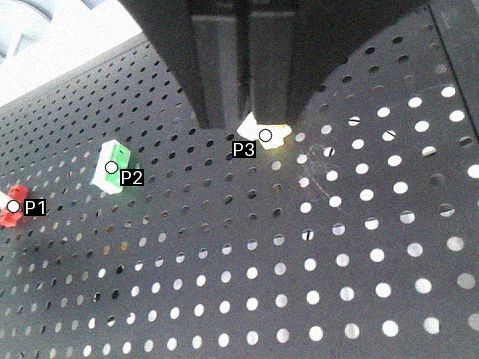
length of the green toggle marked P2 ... 37 mm
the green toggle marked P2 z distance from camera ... 257 mm
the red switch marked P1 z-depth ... 308 mm
